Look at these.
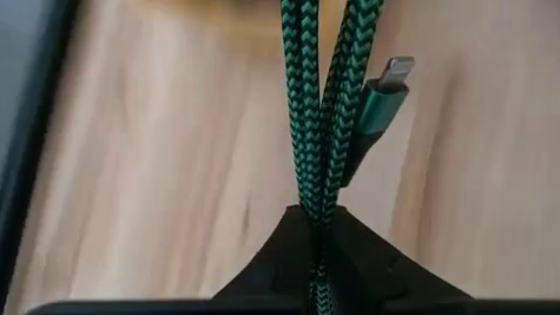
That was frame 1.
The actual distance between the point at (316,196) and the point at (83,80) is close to 30 cm.
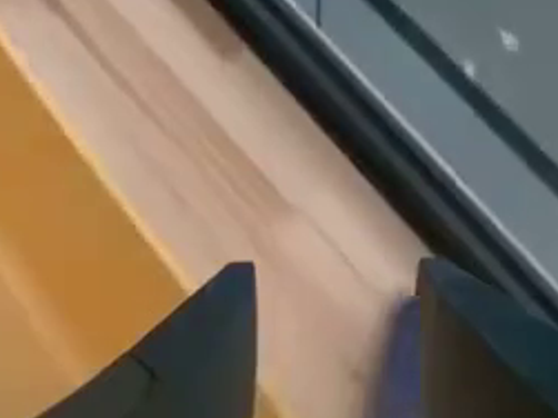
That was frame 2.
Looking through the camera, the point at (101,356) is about 23 cm away.
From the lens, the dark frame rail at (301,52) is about 32 cm away.
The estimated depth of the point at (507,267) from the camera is 30 cm.
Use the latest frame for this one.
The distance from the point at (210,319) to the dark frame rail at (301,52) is 26 cm.
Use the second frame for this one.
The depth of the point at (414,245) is 31 cm.
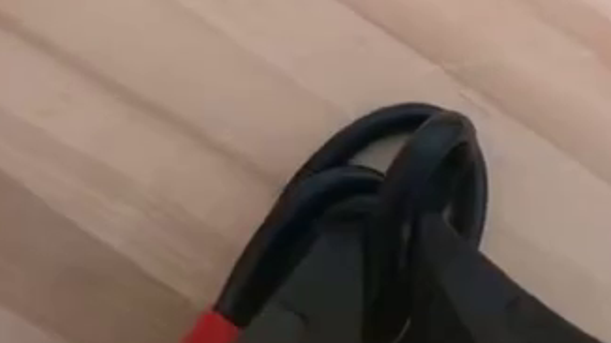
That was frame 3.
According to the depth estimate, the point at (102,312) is 11 cm from the camera.
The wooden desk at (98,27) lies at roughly 11 cm from the camera.
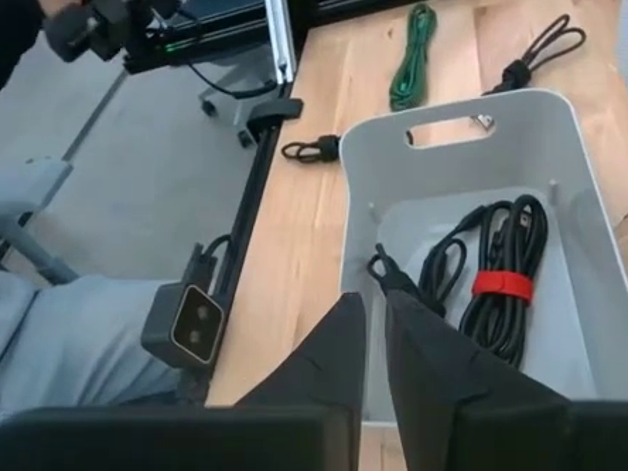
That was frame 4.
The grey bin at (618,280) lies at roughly 19 cm from the camera.
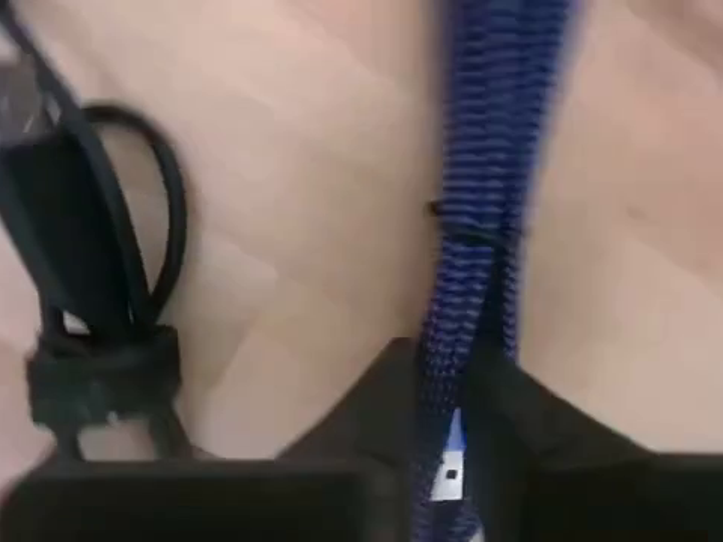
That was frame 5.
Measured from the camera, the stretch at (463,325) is 10 cm away.
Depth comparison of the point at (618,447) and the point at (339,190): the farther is the point at (339,190).
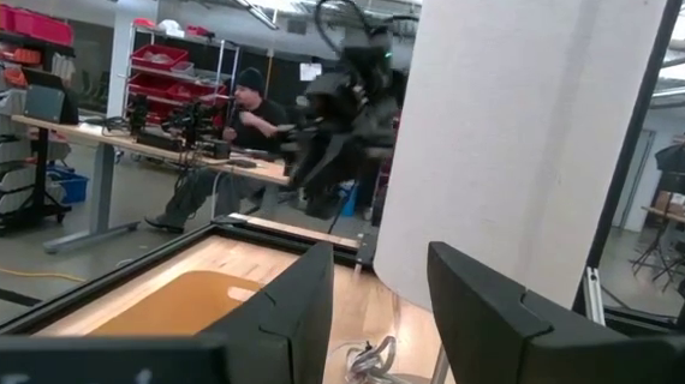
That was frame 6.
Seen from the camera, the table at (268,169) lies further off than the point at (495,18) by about 200 cm.
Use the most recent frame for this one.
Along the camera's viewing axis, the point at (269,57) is 493 cm out.
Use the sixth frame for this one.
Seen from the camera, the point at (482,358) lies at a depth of 7 cm.
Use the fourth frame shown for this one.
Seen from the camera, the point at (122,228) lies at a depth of 187 cm.
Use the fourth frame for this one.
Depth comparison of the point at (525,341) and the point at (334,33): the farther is the point at (334,33).
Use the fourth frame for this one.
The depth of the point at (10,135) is 282 cm.
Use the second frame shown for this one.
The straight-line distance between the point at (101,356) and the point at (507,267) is 17 cm.
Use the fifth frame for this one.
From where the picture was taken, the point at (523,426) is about 7 cm away.
